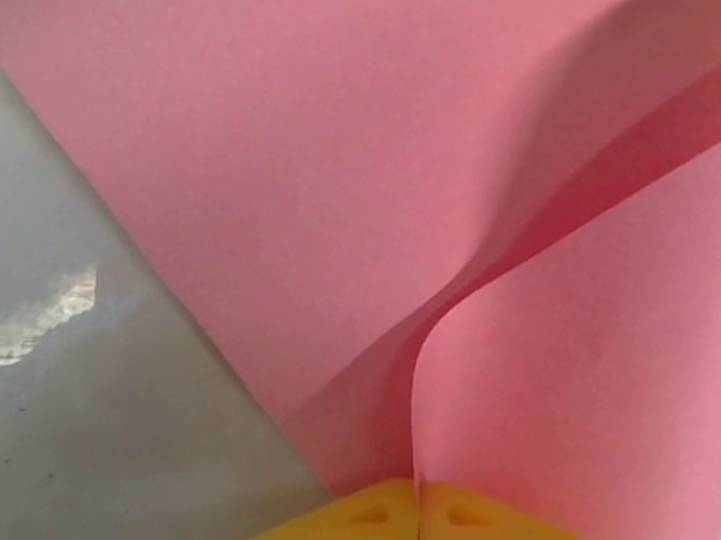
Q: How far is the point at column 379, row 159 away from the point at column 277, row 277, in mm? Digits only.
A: 19
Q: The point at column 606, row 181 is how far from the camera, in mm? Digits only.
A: 90
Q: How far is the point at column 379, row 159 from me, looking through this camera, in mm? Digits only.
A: 85
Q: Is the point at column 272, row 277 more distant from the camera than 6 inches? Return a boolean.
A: false
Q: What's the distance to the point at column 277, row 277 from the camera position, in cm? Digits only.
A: 8.5
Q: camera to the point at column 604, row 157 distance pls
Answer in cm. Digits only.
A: 9.0
